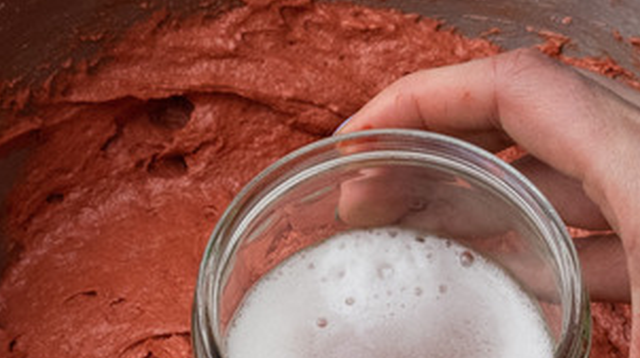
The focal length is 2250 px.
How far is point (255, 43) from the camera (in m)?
0.510
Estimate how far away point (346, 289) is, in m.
0.426
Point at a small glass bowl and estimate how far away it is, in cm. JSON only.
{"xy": [410, 202], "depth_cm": 43.7}
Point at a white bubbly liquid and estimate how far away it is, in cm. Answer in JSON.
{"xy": [386, 342], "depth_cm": 41.3}
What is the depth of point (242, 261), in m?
0.431
